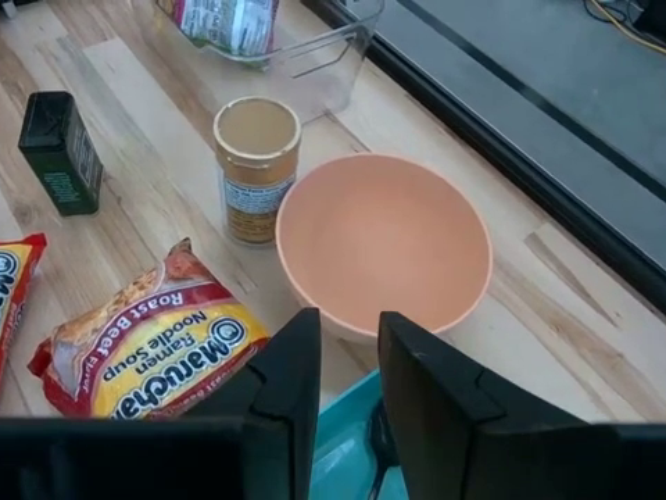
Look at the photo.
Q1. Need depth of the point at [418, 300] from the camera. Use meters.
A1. 0.346 m

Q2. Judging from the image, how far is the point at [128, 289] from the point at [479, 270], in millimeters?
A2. 238 mm

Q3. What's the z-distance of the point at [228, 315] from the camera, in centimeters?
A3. 29.1 cm

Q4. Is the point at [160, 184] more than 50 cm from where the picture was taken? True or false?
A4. false

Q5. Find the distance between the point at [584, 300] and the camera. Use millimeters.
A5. 398 mm

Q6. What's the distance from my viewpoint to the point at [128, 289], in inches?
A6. 11.6 in

